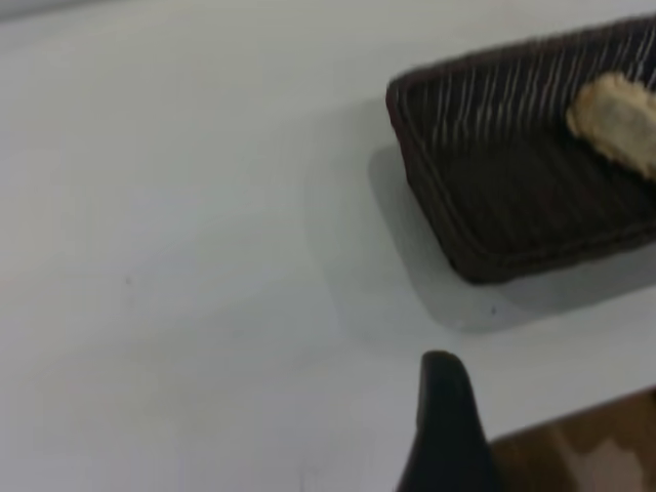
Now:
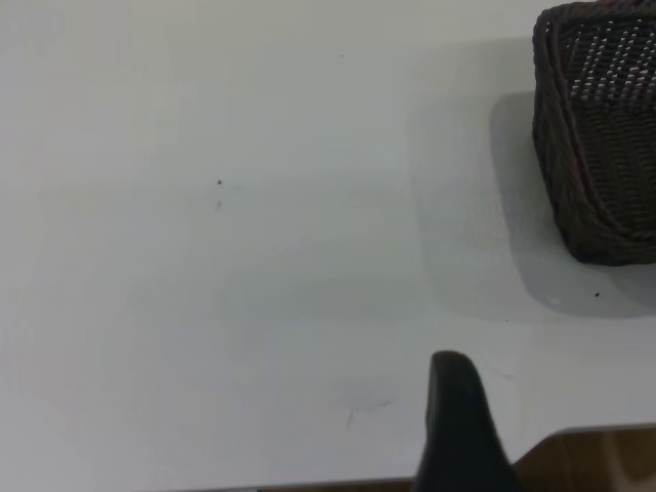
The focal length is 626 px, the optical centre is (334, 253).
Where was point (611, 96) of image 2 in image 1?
[467, 136]
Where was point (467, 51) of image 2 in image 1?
[337, 116]
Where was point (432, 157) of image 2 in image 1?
[326, 218]
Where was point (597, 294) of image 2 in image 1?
[493, 311]
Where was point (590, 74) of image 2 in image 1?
[444, 122]
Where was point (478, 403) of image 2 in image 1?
on the gripper
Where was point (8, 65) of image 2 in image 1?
out of view
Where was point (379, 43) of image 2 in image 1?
[257, 123]
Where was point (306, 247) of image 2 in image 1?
[230, 326]
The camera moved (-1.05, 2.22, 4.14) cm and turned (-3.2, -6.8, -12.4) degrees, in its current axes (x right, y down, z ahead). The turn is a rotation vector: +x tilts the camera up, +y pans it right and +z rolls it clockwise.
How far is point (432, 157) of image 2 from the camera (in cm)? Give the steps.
In image 1: (326, 218)
Lens distortion: small
Corrected for the turn = (326, 218) rotated by (3.2, 6.8, 12.4) degrees = (412, 190)
Disparity in y = 190 − 157 = 33 px
Pixels from centre = 190 − 253 = -63 px
Depth = (focal length × move down − pixels from centre × move ahead) / disparity = (626 × 2.22 − (-63) × 4.14) / 33 = (1389.72 − (-260.82)) / 33 = 1650.54 / 33 = 50.0 cm
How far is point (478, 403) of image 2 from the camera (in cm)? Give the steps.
In image 1: it moves with the camera, so can't triangulate
Estimated depth ≈ 10.5 cm
